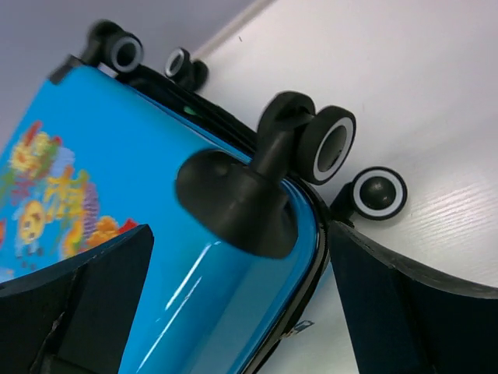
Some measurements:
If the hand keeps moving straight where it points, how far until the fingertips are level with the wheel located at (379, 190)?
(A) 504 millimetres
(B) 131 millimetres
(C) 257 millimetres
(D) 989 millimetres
B
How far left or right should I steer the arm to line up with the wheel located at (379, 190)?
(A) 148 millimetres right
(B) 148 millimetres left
A
